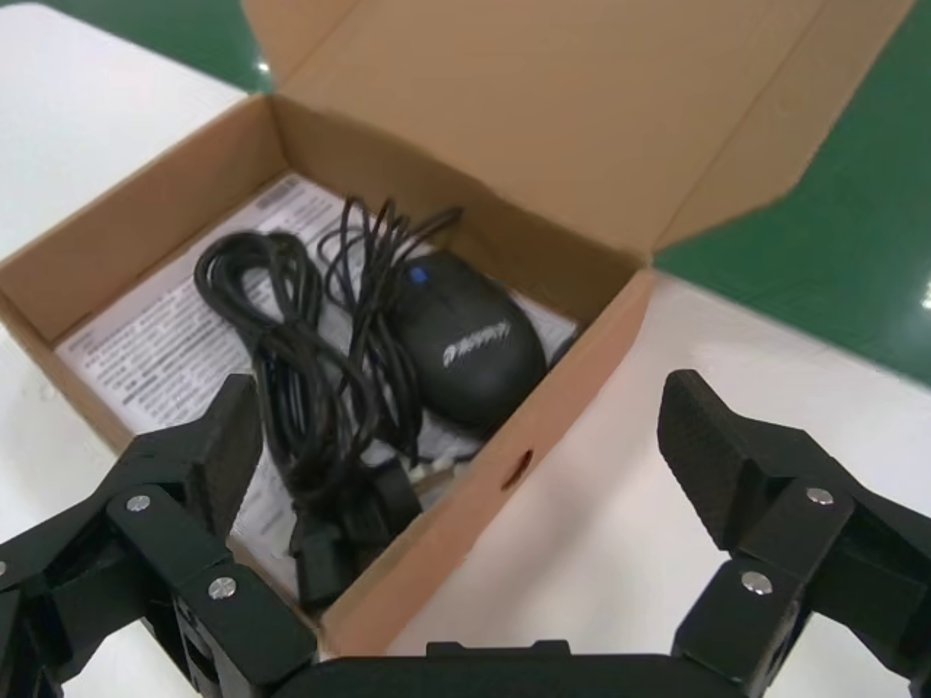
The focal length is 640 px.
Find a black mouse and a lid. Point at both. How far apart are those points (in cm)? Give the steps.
Black mouse: pixel (461, 327), depth ~ 24.7 cm
Lid: pixel (637, 112), depth ~ 26.6 cm
Offset across the image ~ 11.8 cm
Depth offset = 26.6 - 24.7 = 1.9 cm
Distance = sqrt(offset across the image**2 + depth offset**2) = sqrt(11.8**2 + 1.9**2) = 12.0 cm
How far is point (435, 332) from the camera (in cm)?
24.8
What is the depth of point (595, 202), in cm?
25.6
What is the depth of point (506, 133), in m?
0.284
